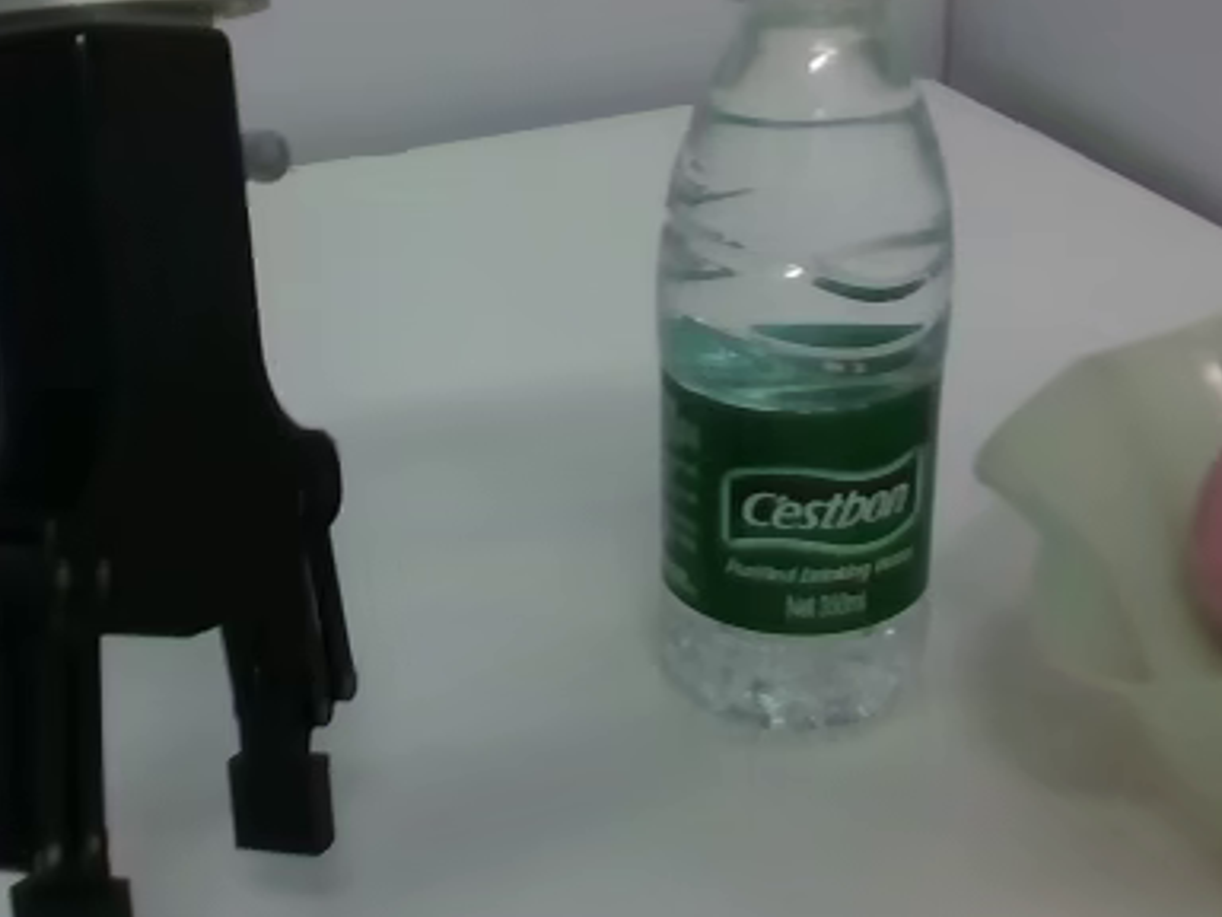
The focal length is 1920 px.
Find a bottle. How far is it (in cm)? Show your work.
Pixel: (806, 240)
Edges: (660, 299), (949, 299)
Size in pixels = 949 − 660 = 289 px
Physical size ≈ 5.8 cm
Distance from the camera = focal length × physical size ÷ size in pixels = 1920 × 5.8 ÷ 289 = 38.5 cm
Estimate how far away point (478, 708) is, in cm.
44.5
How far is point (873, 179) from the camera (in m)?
0.374
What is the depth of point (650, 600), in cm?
48.3
